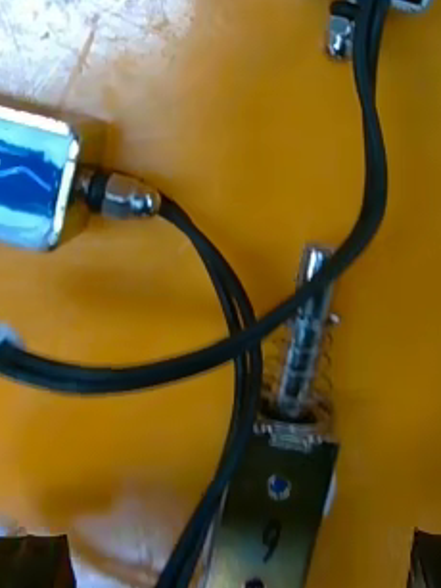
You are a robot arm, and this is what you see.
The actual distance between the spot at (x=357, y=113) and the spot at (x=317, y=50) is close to 1 centimeter.
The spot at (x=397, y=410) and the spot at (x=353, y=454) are 1 centimeter apart.
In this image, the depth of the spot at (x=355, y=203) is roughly 10 centimeters.
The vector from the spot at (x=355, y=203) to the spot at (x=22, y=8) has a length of 5 centimeters.
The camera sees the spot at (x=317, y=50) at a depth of 10 centimeters.
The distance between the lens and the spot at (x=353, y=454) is 12 centimeters.
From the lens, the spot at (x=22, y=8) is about 10 centimeters away.
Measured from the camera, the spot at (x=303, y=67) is 10 centimeters away.
